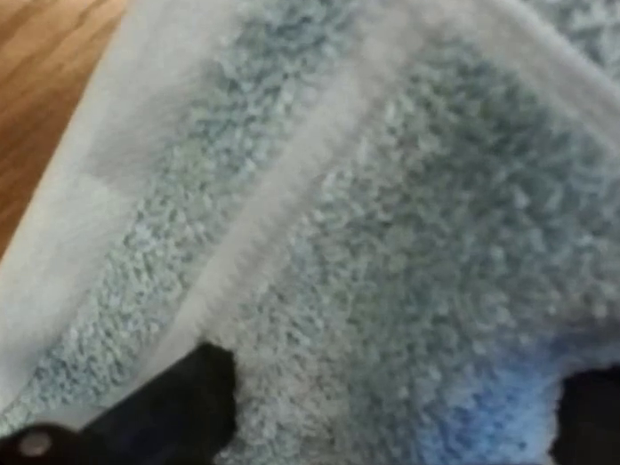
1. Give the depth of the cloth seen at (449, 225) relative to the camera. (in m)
0.122 m
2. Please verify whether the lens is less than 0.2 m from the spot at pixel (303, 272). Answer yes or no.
yes
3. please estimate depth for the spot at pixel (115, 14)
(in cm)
11.9 cm
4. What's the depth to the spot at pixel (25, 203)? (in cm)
13.1 cm
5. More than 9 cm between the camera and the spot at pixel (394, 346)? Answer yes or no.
yes
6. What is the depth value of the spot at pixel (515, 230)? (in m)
0.120 m
